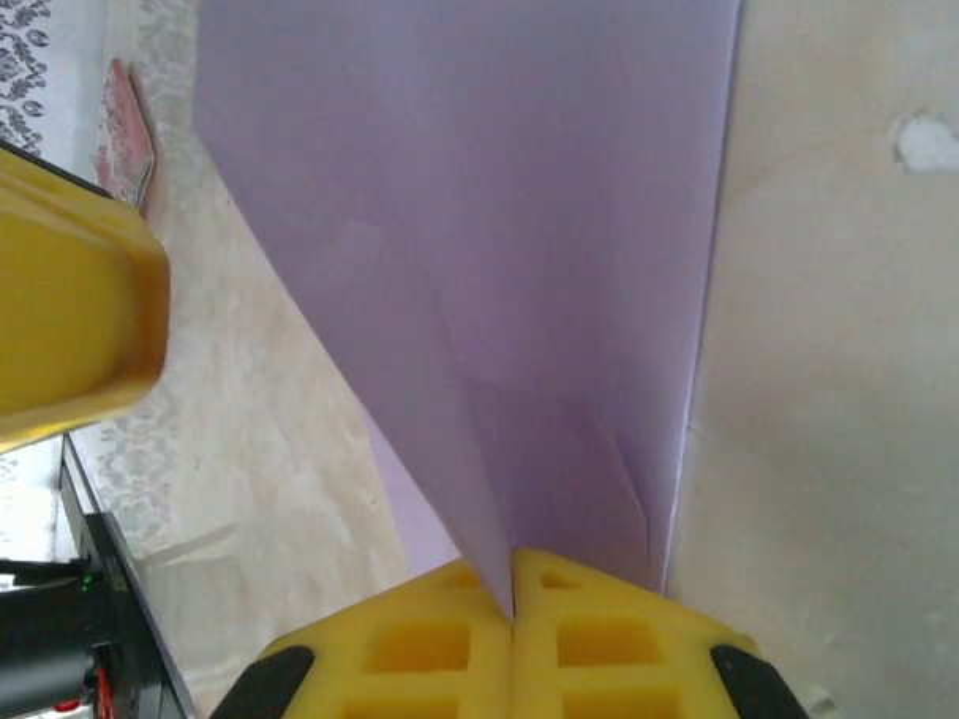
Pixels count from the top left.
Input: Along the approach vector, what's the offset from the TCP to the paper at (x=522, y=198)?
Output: 4.1 cm
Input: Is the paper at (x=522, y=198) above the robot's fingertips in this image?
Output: yes
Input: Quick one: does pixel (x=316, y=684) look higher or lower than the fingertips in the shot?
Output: lower
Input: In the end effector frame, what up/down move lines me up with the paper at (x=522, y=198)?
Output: up: 4.8 cm
